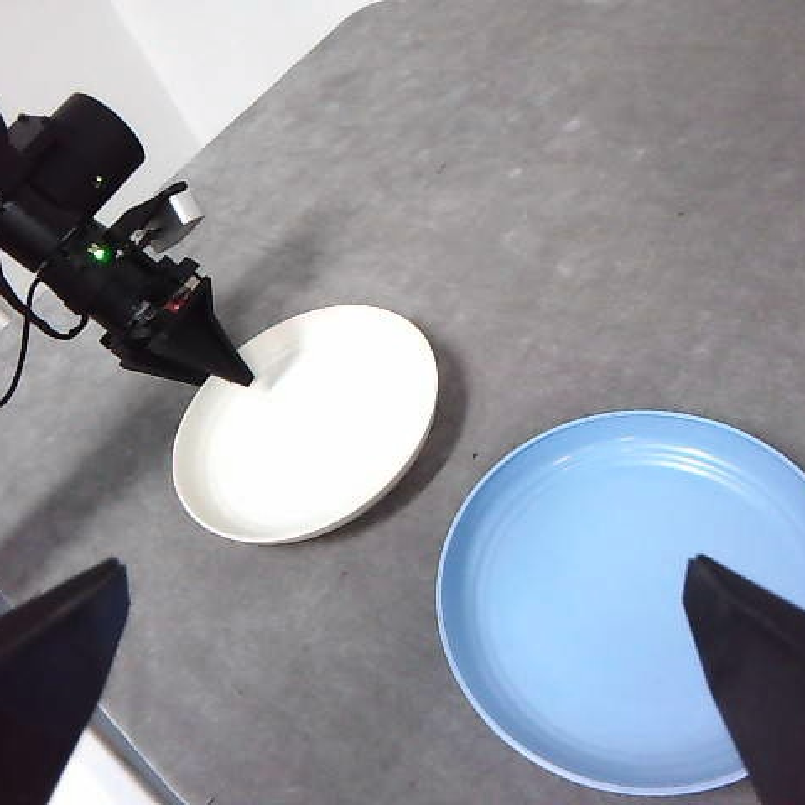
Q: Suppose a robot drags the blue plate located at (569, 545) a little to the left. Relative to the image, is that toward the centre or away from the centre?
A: toward the centre
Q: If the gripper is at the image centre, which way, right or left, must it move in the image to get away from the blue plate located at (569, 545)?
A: left
